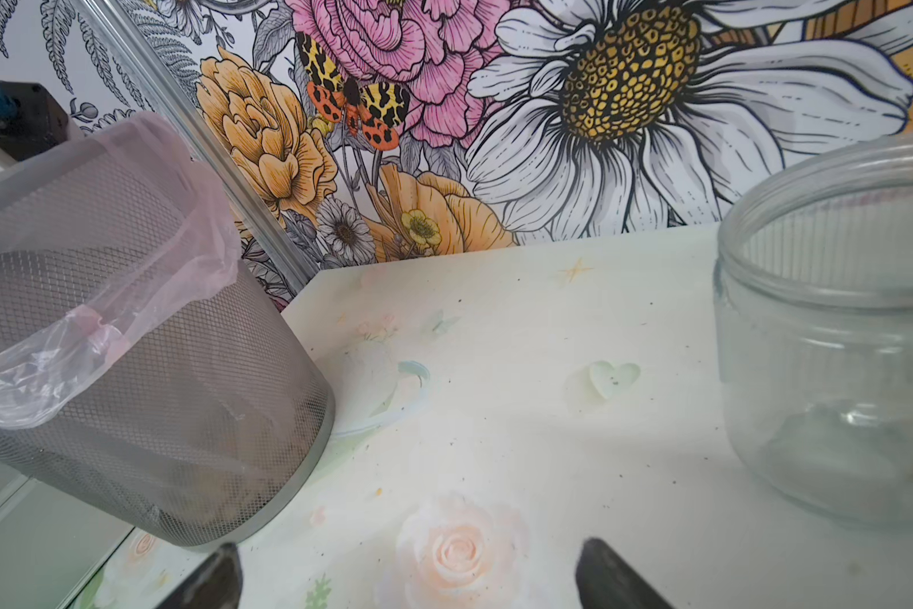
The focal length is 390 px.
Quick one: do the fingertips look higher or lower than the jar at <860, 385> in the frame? lower
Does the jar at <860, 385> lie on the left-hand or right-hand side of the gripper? right
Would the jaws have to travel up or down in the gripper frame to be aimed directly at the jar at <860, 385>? up
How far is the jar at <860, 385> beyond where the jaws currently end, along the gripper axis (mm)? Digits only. 35
